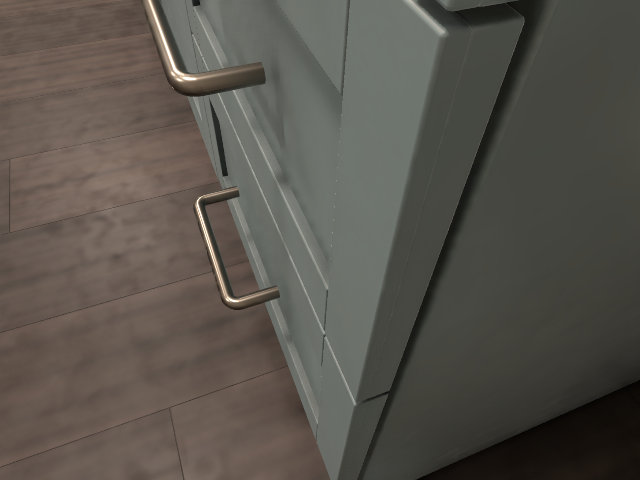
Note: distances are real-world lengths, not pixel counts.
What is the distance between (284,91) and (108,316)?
0.445 m

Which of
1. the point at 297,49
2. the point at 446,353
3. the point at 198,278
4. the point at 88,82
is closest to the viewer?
the point at 297,49

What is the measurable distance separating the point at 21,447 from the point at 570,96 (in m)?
0.552

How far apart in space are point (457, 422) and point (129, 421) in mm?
332

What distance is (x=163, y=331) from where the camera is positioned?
55.2 centimetres

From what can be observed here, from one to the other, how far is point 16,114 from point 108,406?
0.550 m

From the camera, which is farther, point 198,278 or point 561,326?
point 198,278

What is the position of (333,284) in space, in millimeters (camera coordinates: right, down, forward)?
(6, 18, 201)

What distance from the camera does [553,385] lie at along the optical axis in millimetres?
362

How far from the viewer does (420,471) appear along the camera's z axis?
434 mm

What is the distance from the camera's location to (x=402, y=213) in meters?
0.121

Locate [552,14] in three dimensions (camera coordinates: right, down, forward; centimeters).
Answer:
(4.2, -4.1, 8.8)

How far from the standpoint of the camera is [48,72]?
0.865 meters

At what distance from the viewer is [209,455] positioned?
470 mm

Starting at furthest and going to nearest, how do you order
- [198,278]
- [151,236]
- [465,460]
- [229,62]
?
[151,236]
[198,278]
[465,460]
[229,62]

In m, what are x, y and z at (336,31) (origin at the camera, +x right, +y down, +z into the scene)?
(0.004, -0.055, 0.127)

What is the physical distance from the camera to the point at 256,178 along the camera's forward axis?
1.043 ft

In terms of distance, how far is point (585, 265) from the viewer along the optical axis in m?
0.193

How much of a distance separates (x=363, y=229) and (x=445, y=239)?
0.025 metres

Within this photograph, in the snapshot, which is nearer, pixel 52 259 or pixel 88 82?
pixel 52 259

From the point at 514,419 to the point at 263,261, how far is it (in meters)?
0.256

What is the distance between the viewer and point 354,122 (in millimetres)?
132

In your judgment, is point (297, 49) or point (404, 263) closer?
point (404, 263)
